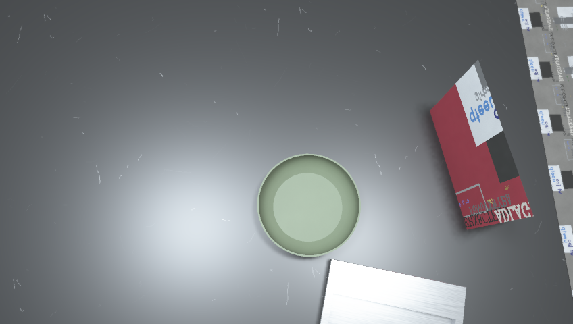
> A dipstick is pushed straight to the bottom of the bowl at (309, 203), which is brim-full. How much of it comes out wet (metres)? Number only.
0.018
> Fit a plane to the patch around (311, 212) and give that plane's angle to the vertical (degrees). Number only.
90
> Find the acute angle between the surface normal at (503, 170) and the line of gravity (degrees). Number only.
90
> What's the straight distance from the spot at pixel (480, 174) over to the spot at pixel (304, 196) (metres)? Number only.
0.149
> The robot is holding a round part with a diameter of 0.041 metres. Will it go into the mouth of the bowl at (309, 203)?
Yes.
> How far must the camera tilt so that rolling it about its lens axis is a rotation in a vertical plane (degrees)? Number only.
76
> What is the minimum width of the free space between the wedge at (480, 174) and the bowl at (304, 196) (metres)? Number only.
0.094
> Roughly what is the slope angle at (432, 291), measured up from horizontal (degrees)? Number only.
0
